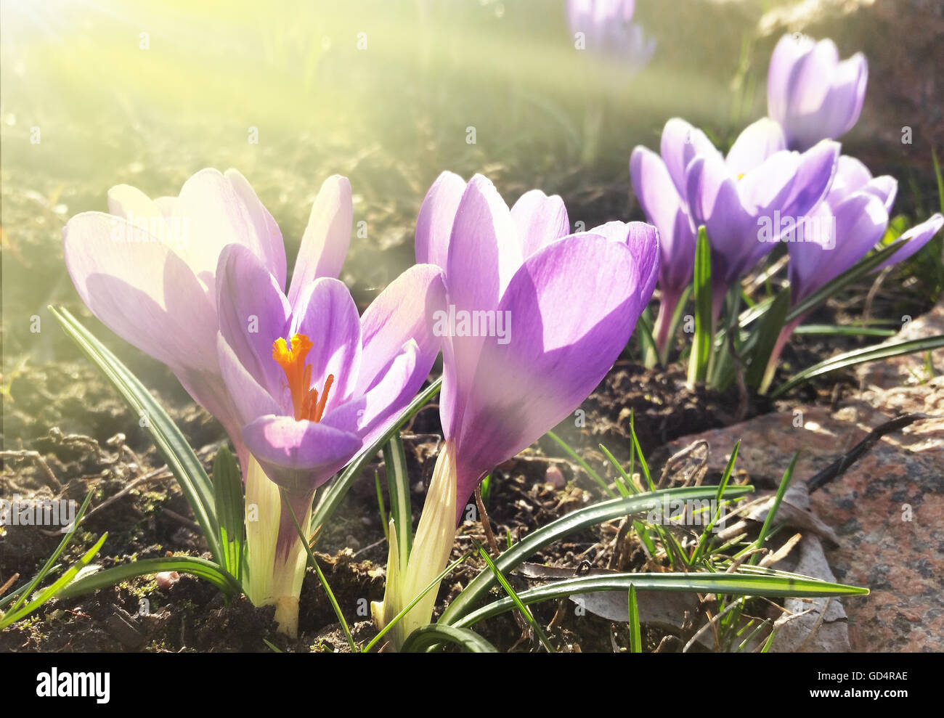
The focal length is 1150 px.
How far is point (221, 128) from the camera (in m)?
0.51
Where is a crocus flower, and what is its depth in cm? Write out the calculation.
Location: (521, 358)
Edges: (396, 641), (563, 203)
Apparent size = √((563 − 396)² + (641 − 203)²) = 469 px
Actual size ≈ 8.1 cm
Depth = focal length × actual size ÷ apparent size = 1150 × 8.1 ÷ 469 = 19.9 cm
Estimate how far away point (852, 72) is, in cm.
37.7
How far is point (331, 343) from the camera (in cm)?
20.4
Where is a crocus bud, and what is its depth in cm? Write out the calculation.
Location: (814, 90)
Edges: (807, 37), (821, 139)
Apparent size = √((821 − 807)² + (139 − 37)²) = 103 px
Actual size ≈ 3.4 cm
Depth = focal length × actual size ÷ apparent size = 1150 × 3.4 ÷ 103 = 38.0 cm
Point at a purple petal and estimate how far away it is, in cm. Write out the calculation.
Location: (547, 349)
Edges: (459, 504), (616, 243)
Apparent size = √((616 − 459)² + (504 − 243)²) = 305 px
Actual size ≈ 5.2 cm
Depth = focal length × actual size ÷ apparent size = 1150 × 5.2 ÷ 305 = 19.6 cm
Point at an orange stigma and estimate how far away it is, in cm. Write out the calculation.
Location: (301, 377)
Edges: (280, 337), (316, 421)
Apparent size = √((316 − 280)² + (421 − 337)²) = 91 px
Actual size ≈ 1.5 cm
Depth = focal length × actual size ÷ apparent size = 1150 × 1.5 ÷ 91 = 19.0 cm
